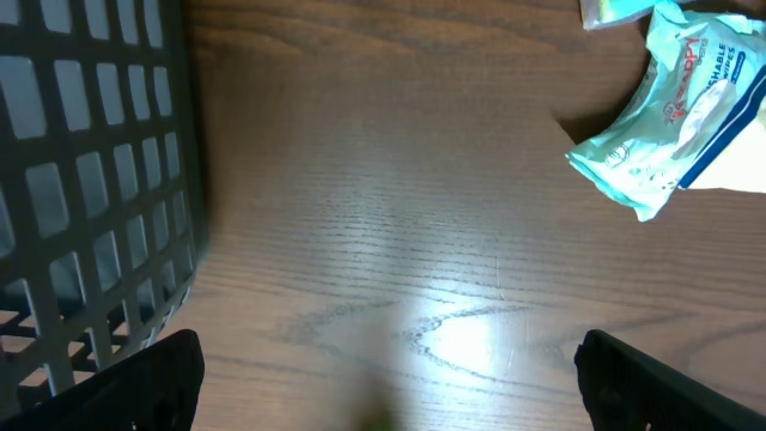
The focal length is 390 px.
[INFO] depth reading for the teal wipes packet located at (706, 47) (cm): 19.7
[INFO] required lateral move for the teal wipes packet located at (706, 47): right
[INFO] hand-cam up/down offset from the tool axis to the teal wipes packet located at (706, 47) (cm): 6.3 up
